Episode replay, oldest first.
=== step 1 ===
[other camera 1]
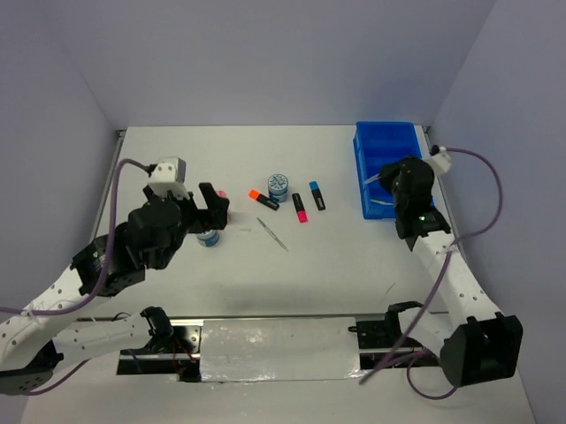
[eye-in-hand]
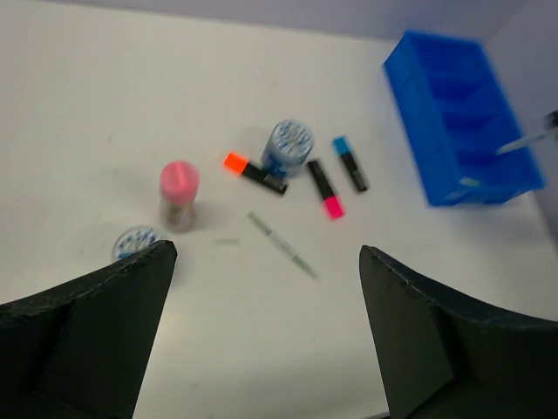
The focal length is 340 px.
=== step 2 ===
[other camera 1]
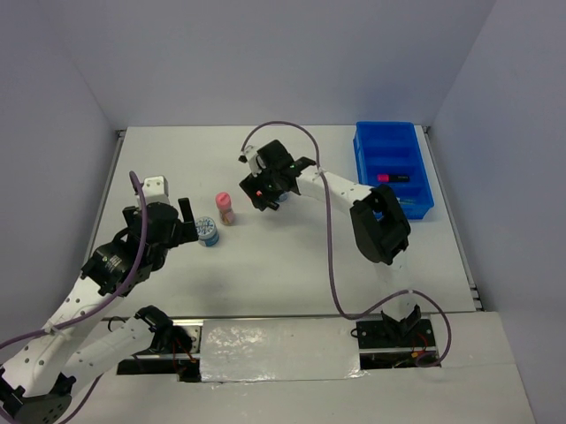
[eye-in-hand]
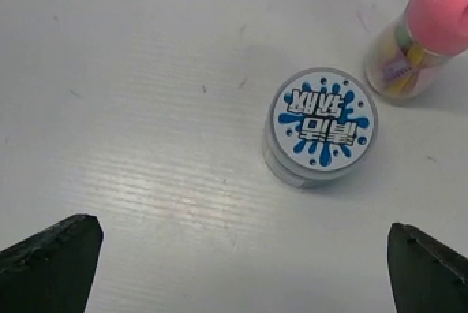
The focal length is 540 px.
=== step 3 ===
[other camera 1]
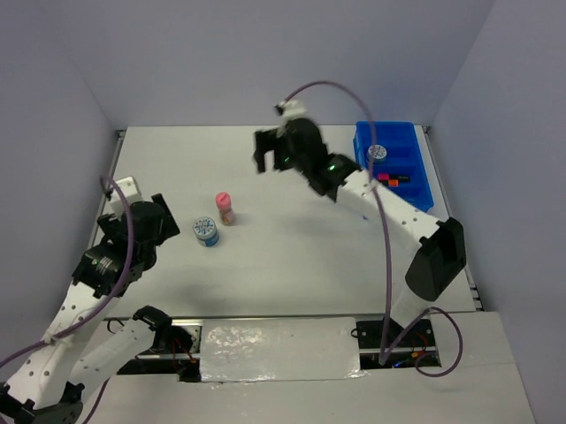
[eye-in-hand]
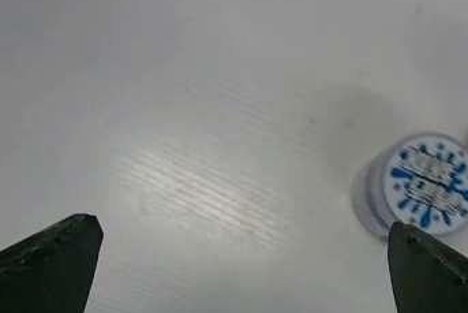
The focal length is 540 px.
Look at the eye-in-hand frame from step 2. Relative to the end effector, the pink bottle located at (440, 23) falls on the right.
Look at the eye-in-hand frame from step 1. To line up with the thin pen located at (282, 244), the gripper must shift right.
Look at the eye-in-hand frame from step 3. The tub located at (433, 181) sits 7.7 inches from the gripper's fingertips.
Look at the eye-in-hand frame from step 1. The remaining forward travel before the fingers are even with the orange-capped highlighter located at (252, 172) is 11.8 inches.
